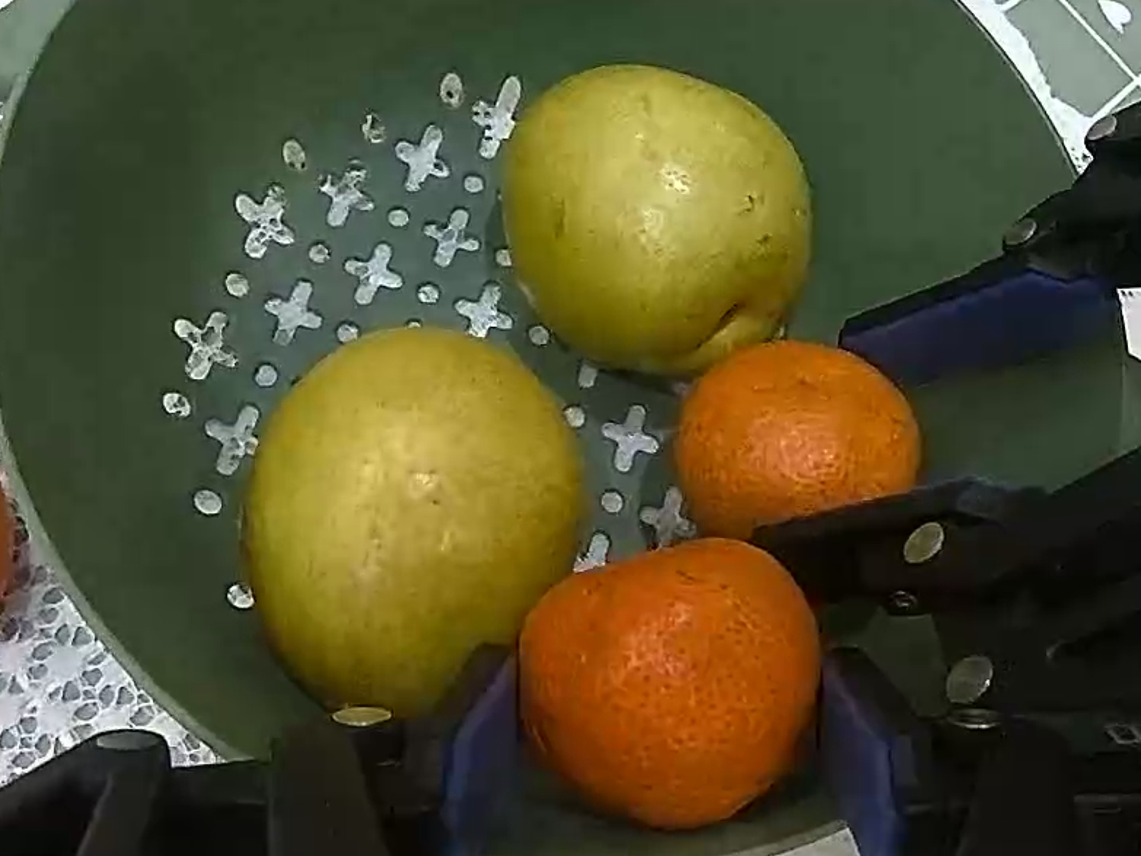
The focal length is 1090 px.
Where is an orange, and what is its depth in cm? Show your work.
Location: (671, 670)
Opposite edges: (640, 556), (706, 823)
Span in the image = √((706 - 640)² + (823 - 556)²) = 275 px
True span ≈ 3.7 cm
Distance from the camera = focal length × true span / span in the image = 1090 × 3.7 / 275 = 14.7 cm
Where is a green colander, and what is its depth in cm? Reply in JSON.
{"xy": [249, 156], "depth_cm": 21.9}
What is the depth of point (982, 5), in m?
0.344
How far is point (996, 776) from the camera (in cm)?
9.3
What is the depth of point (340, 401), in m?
0.169
